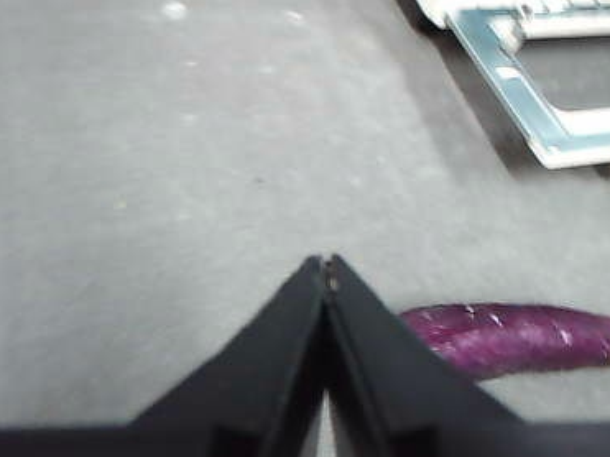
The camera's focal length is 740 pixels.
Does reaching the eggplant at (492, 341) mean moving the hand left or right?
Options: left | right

right

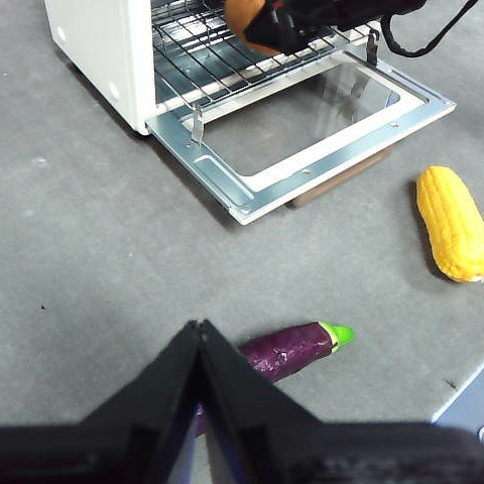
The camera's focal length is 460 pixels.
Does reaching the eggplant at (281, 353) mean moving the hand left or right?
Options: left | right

right

